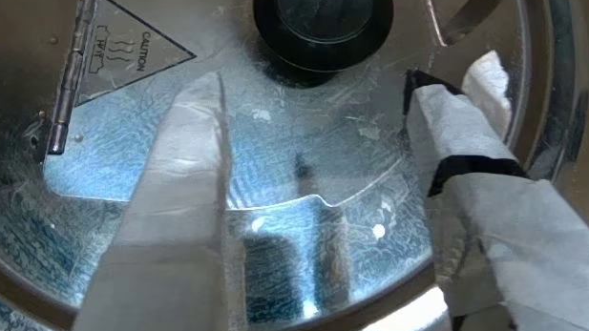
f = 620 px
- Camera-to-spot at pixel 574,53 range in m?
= 0.199
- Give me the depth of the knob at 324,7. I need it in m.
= 0.192
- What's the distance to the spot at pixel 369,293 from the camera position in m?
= 0.181
